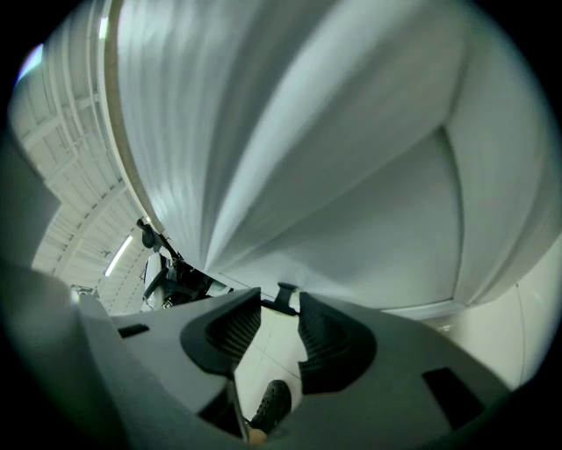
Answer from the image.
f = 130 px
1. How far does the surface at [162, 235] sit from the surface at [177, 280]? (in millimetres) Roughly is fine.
374 mm
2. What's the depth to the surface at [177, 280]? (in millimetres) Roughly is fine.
698 mm
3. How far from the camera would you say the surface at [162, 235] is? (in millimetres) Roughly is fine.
791 mm
